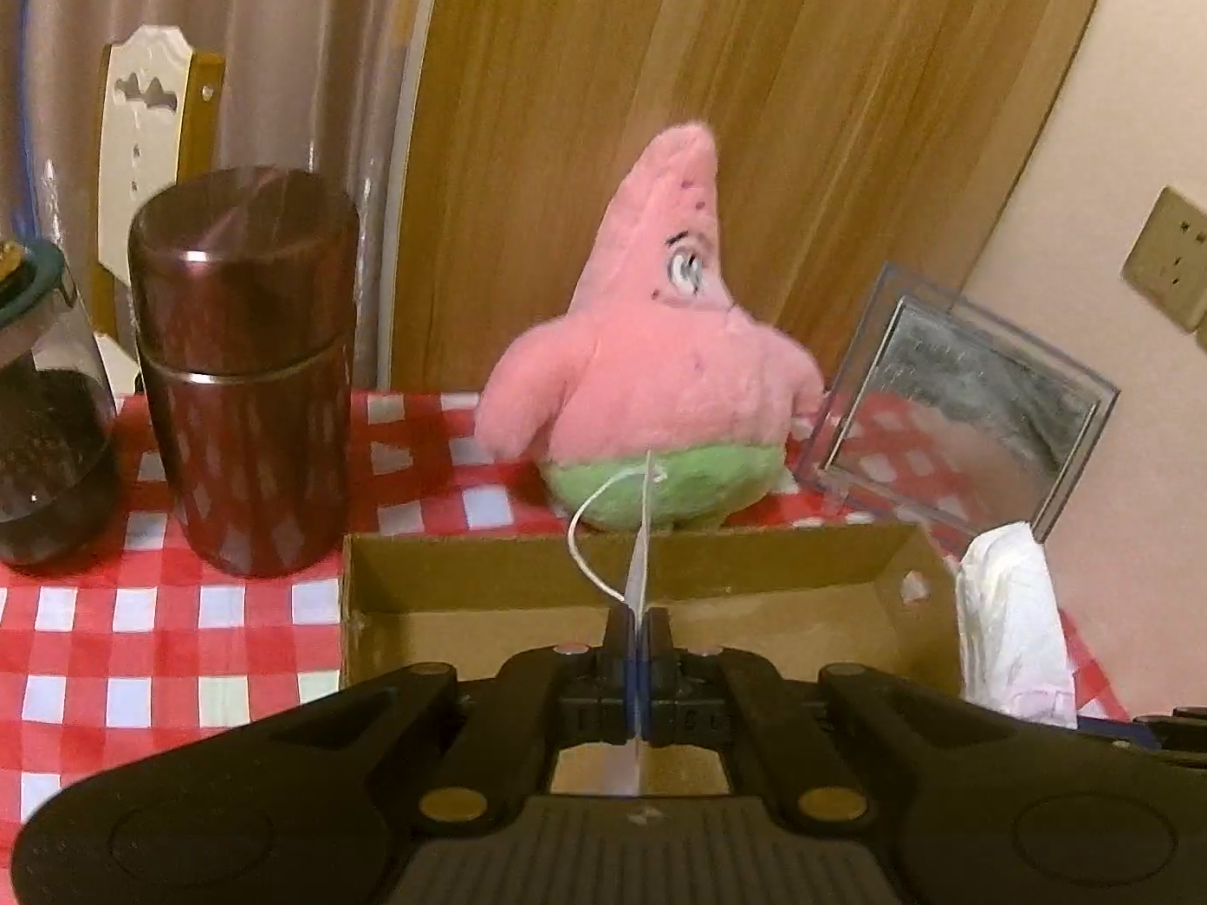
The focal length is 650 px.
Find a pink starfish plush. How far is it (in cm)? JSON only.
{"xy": [652, 358], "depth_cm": 33.5}
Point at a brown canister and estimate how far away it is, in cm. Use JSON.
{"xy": [243, 260], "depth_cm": 20.7}
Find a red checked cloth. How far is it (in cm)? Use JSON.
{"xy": [104, 662], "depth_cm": 23.3}
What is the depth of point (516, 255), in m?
0.407
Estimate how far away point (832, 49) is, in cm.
35.9
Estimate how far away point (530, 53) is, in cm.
31.4
